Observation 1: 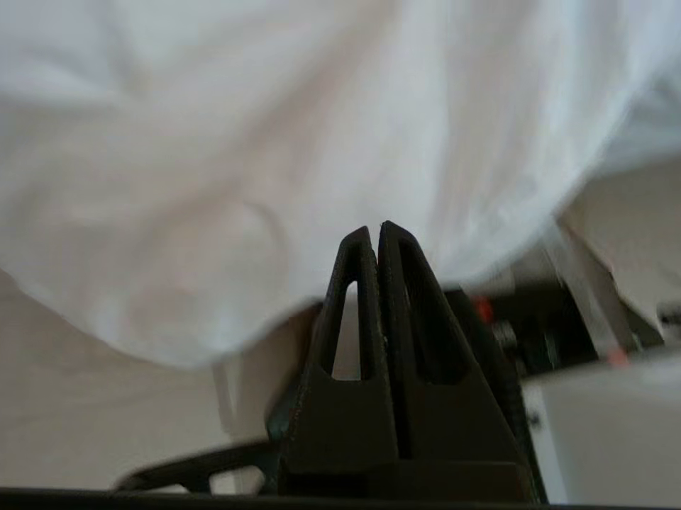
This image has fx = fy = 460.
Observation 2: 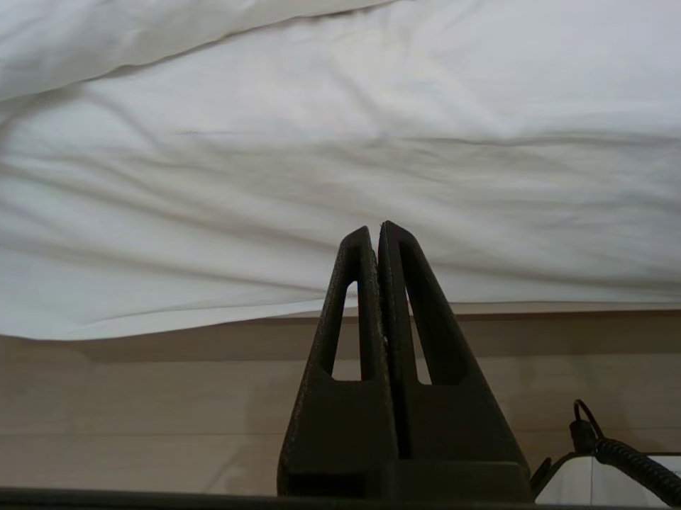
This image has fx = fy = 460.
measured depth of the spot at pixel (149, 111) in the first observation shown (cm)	22.1
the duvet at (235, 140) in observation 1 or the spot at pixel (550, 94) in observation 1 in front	spot at pixel (550, 94) in observation 1
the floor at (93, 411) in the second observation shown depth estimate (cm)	77.6
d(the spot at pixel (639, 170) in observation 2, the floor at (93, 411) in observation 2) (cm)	84.4
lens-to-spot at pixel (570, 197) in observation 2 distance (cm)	40.9
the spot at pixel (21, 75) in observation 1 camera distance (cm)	23.3
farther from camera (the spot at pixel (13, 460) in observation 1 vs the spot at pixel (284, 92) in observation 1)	spot at pixel (13, 460) in observation 1
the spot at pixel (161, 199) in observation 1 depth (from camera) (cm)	21.4
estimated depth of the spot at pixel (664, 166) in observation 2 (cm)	38.7
